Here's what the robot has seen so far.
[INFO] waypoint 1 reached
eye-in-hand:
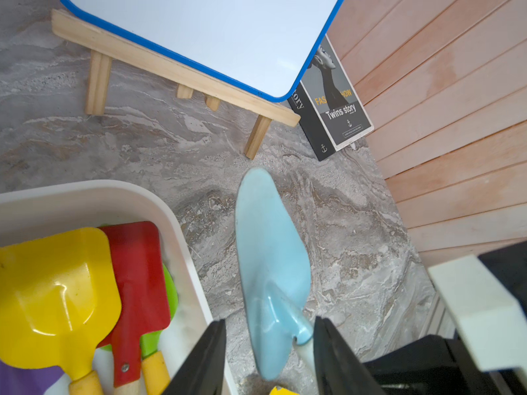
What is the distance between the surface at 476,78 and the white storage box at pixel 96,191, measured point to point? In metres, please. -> approx. 0.619 meters
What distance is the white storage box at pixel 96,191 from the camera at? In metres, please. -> approx. 0.166 meters
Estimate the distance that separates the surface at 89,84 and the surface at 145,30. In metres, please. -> approx. 0.073 meters
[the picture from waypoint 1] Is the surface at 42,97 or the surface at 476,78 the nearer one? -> the surface at 42,97
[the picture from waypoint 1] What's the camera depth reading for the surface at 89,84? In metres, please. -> approx. 0.206 meters
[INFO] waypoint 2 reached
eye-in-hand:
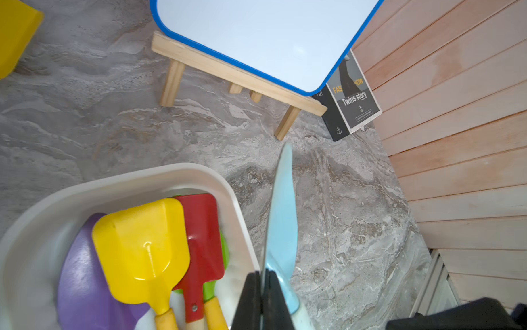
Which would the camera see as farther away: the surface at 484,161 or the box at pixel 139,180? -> the surface at 484,161
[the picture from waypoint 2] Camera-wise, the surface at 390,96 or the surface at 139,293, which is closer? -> the surface at 139,293
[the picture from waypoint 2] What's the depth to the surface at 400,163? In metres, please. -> approx. 0.570 meters
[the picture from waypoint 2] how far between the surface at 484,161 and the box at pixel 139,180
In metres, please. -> approx. 0.679 meters
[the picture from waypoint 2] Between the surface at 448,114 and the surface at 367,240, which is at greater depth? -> the surface at 448,114
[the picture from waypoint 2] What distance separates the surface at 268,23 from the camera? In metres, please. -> approx. 0.197 meters
